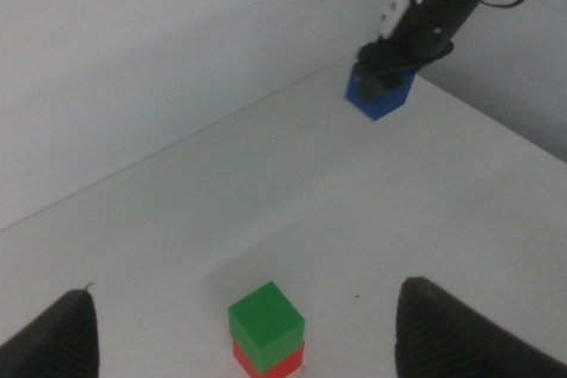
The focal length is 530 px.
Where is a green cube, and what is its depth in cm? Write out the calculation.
Position in the image: (267, 323)
Edge pixels: (246, 296), (287, 355)
Size in pixels = √((287 − 246)² + (355 − 296)²) = 72 px
True size ≈ 6.6 cm
Distance = focal length × true size ÷ size in pixels = 530 × 6.6 ÷ 72 = 48.6 cm
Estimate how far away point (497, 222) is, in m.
0.663
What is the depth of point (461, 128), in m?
0.781
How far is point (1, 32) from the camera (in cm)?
54.0
